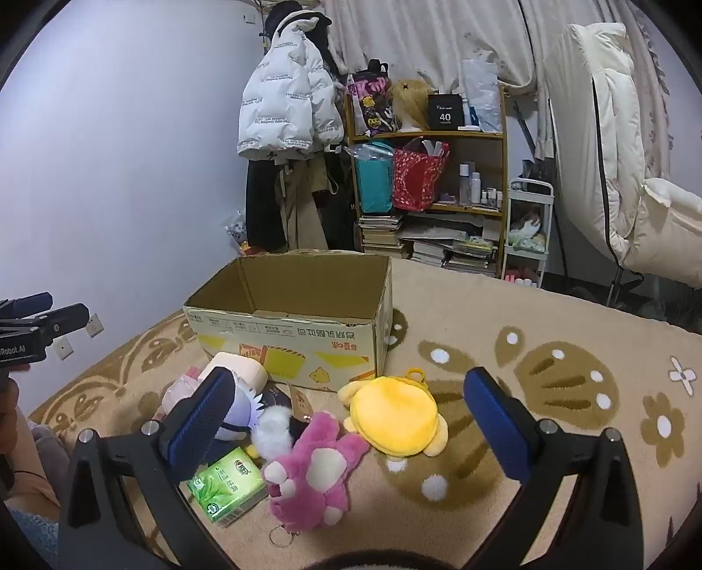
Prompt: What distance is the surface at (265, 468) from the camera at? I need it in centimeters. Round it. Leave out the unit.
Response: 18

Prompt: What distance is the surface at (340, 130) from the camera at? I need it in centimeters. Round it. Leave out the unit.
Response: 103

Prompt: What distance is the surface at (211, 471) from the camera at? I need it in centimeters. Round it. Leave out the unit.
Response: 19

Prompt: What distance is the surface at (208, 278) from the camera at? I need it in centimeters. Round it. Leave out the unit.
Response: 130

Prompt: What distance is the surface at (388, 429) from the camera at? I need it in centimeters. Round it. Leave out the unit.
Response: 22

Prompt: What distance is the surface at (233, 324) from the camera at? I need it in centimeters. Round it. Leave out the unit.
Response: 28

